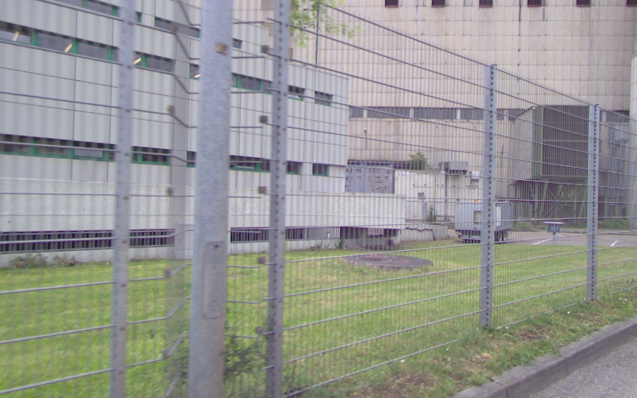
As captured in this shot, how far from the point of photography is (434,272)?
10.2 metres

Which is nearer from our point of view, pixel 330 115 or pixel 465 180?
pixel 330 115

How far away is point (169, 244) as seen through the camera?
54.7 ft

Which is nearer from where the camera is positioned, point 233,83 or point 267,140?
point 233,83

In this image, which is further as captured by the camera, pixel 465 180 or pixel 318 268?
pixel 465 180

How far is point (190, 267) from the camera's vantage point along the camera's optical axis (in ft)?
44.1

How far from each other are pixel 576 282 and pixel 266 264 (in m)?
7.91

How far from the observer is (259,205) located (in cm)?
1891

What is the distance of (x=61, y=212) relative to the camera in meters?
14.5

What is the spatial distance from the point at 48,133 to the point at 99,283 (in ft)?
35.8

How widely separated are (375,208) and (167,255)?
364 inches

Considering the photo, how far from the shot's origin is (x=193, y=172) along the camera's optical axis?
2217 centimetres

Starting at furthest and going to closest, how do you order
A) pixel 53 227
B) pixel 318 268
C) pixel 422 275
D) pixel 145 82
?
pixel 53 227, pixel 318 268, pixel 422 275, pixel 145 82

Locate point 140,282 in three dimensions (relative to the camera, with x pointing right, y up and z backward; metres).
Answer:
(-3.91, -1.76, -10.23)

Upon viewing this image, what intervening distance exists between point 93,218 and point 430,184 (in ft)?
115

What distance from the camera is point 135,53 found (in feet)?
7.53

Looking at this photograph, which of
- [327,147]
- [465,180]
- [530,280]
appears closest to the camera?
[530,280]

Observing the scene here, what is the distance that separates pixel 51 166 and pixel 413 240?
17780mm

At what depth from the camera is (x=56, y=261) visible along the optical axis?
47.4ft

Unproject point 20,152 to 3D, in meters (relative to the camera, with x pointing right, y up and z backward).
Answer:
(-12.66, 1.93, -19.92)

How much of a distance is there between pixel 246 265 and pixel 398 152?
3820 cm

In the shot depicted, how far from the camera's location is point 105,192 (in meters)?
2.18

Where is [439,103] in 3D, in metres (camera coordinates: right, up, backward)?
(12.95, 9.78, -48.89)
